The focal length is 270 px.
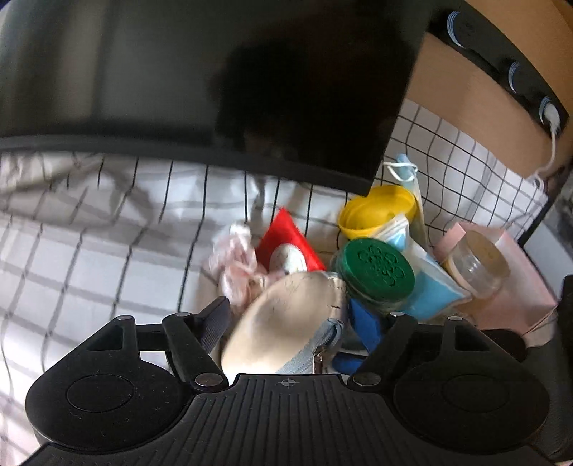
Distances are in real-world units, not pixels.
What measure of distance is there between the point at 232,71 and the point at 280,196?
153 millimetres

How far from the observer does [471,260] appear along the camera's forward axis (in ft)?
0.759

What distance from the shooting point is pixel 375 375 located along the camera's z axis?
6.3cm

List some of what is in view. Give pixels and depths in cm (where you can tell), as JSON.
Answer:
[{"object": "black grid", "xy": [89, 251], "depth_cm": 16.4}, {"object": "black power strip", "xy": [508, 68]}, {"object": "large black curved monitor", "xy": [215, 78], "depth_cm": 17.6}, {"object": "tan pouch", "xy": [282, 322]}, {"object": "green-lid jar", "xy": [375, 276], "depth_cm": 19.1}]

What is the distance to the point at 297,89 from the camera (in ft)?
0.622

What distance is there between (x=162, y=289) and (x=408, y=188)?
0.808 ft

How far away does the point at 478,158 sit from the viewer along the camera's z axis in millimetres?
375

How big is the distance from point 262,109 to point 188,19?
10.0 centimetres

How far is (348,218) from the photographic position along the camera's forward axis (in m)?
0.316

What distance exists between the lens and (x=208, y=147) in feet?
0.693

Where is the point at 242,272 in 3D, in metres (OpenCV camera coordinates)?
(-0.033, 0.023, 0.197)

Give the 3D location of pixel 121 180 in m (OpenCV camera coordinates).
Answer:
(-0.184, -0.069, 0.256)

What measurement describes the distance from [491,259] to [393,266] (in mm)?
136

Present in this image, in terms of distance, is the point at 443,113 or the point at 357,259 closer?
the point at 357,259

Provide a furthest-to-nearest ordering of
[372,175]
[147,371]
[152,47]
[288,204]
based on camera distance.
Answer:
1. [288,204]
2. [372,175]
3. [152,47]
4. [147,371]

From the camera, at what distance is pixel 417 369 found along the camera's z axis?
61 millimetres

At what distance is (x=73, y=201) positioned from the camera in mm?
211

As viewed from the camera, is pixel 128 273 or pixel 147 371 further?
pixel 128 273
